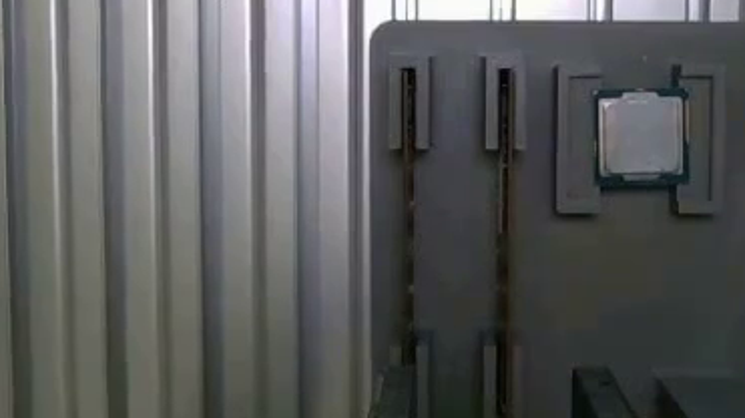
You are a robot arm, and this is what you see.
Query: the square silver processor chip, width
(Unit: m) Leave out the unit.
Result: 0.033
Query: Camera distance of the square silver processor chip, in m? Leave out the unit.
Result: 0.302
